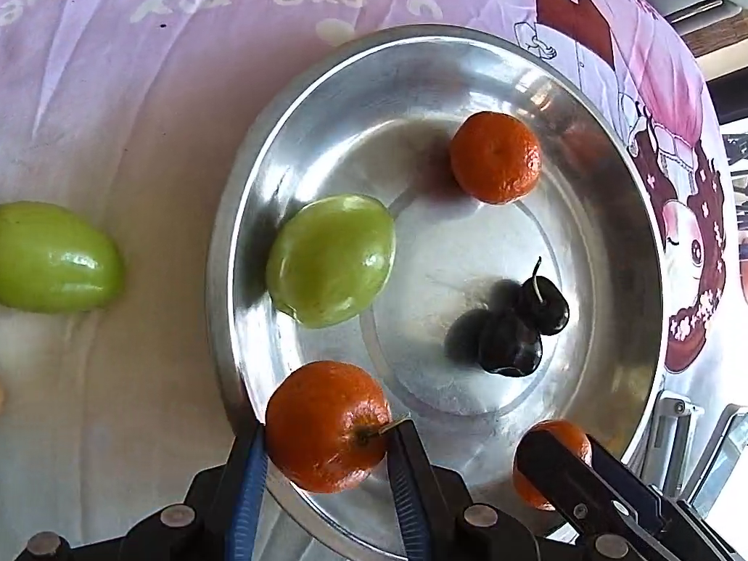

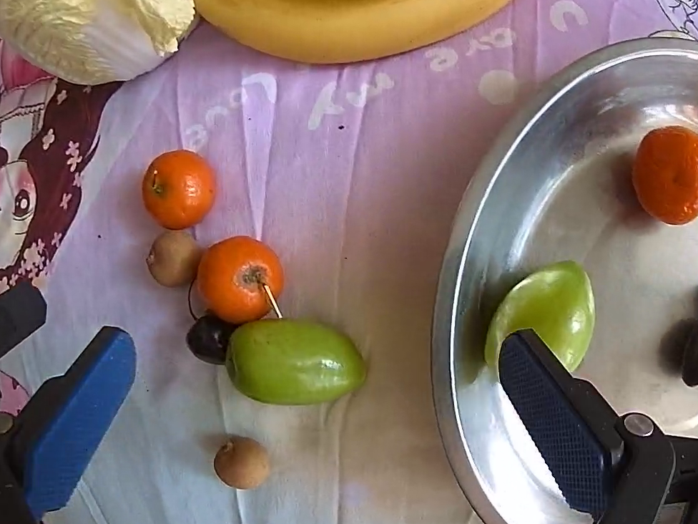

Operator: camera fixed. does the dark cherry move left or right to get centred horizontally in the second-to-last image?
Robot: left
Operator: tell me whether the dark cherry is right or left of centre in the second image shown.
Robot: left
